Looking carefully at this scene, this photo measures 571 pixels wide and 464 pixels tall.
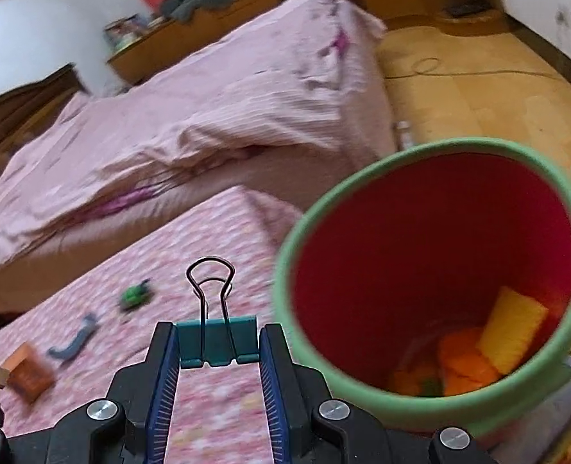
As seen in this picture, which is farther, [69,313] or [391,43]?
[391,43]

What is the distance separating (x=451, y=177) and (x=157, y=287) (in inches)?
12.67

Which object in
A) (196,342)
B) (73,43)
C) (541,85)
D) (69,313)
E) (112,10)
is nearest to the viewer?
(196,342)

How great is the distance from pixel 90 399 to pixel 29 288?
125.6 centimetres

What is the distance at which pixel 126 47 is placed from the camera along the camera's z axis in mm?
3082

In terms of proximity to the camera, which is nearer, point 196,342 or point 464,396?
point 196,342

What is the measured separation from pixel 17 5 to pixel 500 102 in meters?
3.379

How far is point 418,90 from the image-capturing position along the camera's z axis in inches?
69.46

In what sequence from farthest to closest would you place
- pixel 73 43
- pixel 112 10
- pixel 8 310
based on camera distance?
pixel 112 10 → pixel 73 43 → pixel 8 310

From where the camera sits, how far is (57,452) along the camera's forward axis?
59 millimetres

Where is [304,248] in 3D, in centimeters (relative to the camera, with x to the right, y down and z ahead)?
(1.6, 1.3, 33.3)

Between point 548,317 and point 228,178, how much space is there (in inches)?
26.57

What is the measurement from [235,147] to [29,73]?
2600mm

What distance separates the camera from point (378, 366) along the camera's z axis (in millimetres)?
427

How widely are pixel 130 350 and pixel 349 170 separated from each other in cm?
55.6

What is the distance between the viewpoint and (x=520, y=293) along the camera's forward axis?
365 millimetres

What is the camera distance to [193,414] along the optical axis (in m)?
0.265

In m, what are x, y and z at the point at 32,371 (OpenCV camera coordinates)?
(-0.263, 0.152, 0.340)

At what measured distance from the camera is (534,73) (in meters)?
1.442

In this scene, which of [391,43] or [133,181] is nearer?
[133,181]

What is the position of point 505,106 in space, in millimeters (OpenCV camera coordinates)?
(902, -488, 1360)

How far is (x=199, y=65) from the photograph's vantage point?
5.870 feet

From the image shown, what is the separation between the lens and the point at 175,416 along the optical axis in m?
0.269
